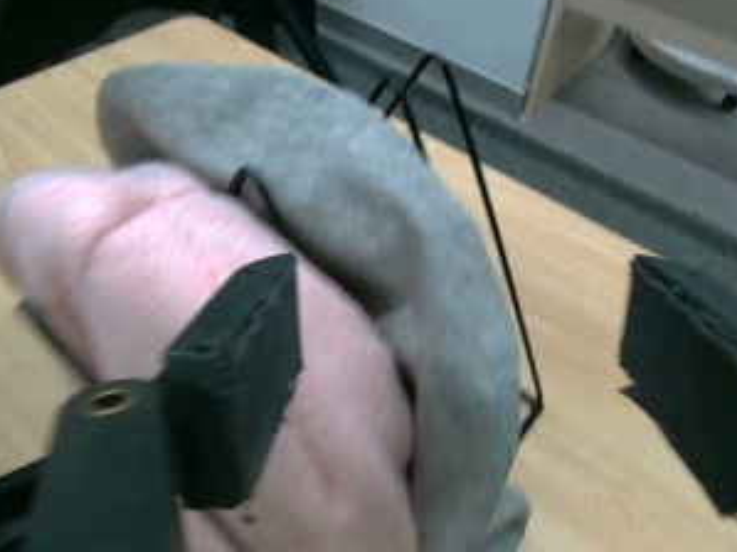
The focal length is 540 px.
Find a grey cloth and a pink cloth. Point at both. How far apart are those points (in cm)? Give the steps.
Grey cloth: at (378, 225), depth ≈ 15.3 cm
Pink cloth: at (122, 245), depth ≈ 10.7 cm
Difference across the image ≈ 4.9 cm
Depth difference = 15.3 - 10.7 = 4.6 cm
Distance = √(difference across the image² + depth difference²) = √(4.9² + 4.6²) = 6.7 cm
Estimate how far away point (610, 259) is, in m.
0.38
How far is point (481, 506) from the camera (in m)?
0.16
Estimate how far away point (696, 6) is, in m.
1.10
